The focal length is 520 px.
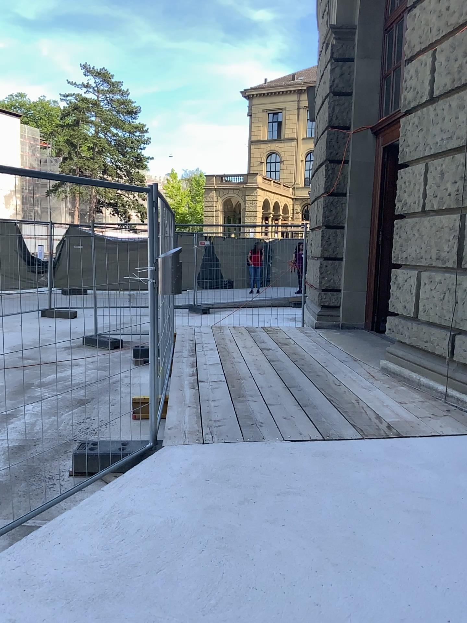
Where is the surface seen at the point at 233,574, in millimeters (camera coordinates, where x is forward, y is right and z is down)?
(2217, 4, 1154)

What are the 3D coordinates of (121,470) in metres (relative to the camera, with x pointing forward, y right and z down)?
(3.40, -0.73, 1.08)

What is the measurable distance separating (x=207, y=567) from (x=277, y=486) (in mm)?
769

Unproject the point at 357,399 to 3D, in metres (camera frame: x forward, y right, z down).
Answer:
(4.46, 1.08, 0.81)

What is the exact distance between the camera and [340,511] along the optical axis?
2689 millimetres

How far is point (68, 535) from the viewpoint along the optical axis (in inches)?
98.5

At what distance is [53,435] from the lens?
424cm

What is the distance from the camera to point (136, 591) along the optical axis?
2.12 meters

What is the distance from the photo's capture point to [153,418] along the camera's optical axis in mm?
3588

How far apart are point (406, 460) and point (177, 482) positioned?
145 centimetres

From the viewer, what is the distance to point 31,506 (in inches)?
127

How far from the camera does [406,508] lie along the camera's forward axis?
2715 mm

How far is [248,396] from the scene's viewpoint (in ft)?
14.9

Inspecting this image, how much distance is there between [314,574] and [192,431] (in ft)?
5.72

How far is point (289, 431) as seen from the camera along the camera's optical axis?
3.79m

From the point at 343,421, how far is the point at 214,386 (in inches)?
53.1
